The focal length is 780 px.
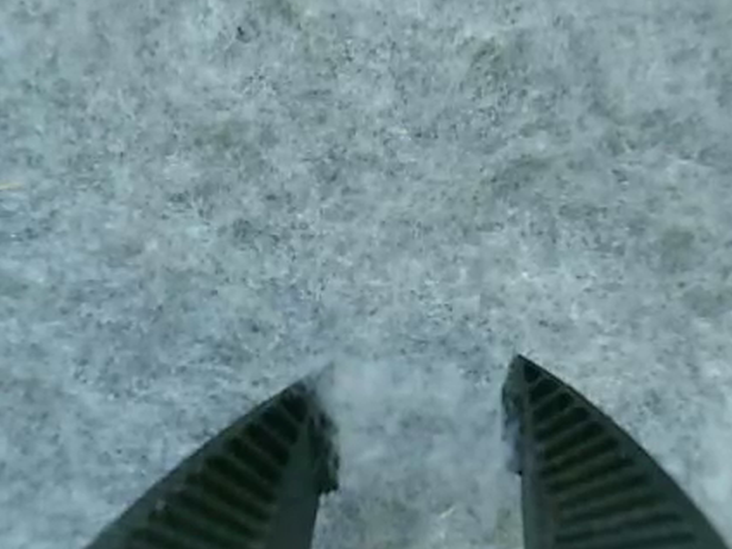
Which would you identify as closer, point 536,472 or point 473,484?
point 536,472

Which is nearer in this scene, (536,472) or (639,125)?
(536,472)

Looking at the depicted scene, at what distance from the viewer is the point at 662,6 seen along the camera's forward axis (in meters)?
0.130

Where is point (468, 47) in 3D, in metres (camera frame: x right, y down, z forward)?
(0.017, -0.039, 0.133)

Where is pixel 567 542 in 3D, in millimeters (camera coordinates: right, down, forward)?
(22, 30, 86)

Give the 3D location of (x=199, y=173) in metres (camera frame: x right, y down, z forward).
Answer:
(-0.029, -0.017, 0.135)

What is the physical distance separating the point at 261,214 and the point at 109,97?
34 millimetres

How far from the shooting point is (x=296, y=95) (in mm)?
134

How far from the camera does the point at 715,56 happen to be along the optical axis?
0.129 m

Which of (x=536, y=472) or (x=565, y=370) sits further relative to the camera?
(x=565, y=370)

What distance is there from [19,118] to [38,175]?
1.1 centimetres

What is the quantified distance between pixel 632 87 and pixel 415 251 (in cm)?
4.6

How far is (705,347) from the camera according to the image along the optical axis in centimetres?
12.7

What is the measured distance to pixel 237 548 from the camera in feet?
0.297

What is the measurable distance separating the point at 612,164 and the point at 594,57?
0.018 meters

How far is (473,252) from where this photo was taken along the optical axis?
131 millimetres

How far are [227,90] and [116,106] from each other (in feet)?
0.064

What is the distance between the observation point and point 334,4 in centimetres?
13.4

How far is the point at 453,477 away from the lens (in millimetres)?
130

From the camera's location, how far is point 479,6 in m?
0.133
